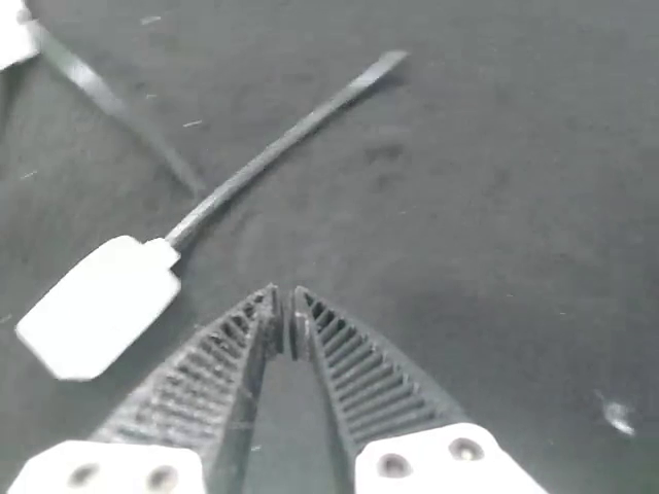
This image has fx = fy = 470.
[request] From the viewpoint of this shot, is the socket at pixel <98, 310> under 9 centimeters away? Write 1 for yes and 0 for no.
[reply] 0
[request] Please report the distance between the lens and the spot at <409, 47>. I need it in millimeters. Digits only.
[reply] 211
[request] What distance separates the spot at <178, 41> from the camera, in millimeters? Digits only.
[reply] 221
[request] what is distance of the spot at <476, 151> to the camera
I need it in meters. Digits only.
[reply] 0.195
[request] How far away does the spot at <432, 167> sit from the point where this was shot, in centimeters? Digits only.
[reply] 19.4
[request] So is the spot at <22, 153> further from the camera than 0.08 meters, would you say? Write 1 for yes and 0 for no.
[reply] 1
